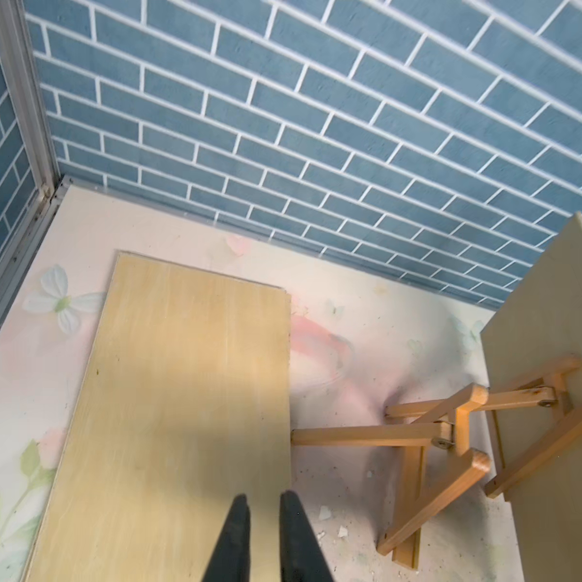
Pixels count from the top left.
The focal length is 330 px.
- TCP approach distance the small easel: 19.4 centimetres
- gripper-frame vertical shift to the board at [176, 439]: Down by 25.8 centimetres
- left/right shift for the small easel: Right by 18.5 centimetres
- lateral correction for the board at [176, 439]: Left
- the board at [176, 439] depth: 44.5 centimetres
